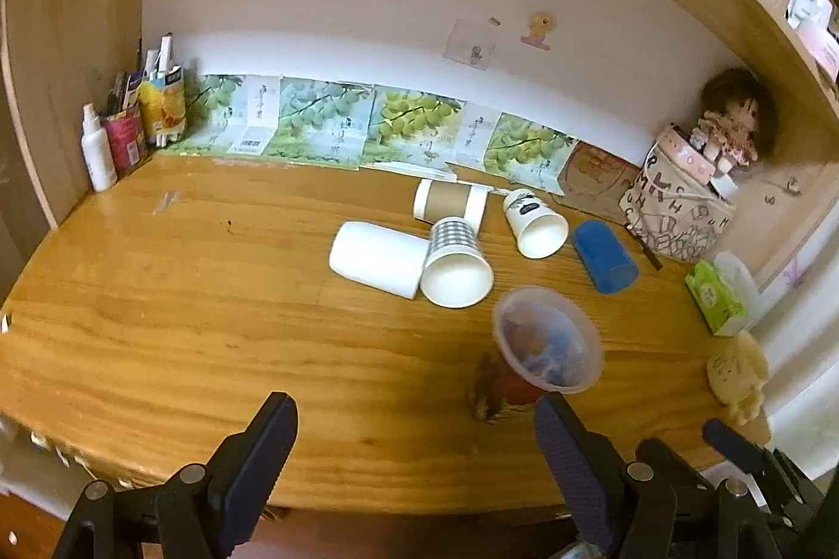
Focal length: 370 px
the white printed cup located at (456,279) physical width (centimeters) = 6.5
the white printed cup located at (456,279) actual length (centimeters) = 9.3
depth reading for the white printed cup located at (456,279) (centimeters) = 36.9
